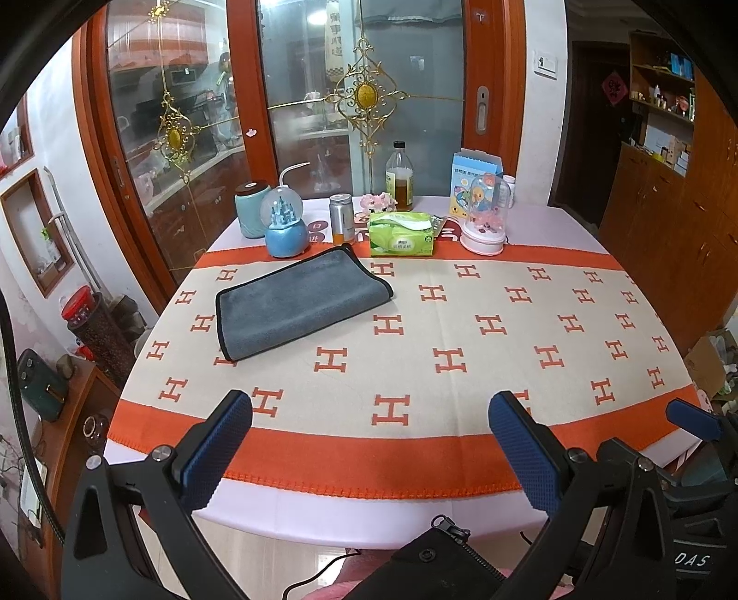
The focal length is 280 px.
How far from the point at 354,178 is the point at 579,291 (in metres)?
0.746

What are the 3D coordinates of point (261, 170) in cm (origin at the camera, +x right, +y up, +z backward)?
(-34.5, 46.2, -79.5)

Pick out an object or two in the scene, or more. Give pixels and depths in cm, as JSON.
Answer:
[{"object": "table", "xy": [415, 513], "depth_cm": 25.3}, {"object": "tablecloth", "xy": [461, 323], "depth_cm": 45.0}]

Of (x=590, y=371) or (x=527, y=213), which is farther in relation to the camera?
(x=527, y=213)

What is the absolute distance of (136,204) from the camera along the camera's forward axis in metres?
0.865

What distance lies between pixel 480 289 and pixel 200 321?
539 millimetres

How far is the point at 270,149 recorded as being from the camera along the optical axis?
752mm

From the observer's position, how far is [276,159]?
0.795 m

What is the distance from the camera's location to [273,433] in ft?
1.077

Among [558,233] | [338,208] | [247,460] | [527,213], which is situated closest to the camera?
[247,460]

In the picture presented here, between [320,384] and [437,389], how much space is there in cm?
16.0

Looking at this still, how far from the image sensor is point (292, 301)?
48.7 centimetres

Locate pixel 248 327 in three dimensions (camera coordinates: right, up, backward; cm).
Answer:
(-19.5, -2.4, -43.8)

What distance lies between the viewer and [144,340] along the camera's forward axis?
123.3 centimetres

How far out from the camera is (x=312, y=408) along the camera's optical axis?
35.5 centimetres

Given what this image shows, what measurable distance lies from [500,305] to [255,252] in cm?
55.6

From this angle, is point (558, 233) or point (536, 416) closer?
point (536, 416)

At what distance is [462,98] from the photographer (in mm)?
644
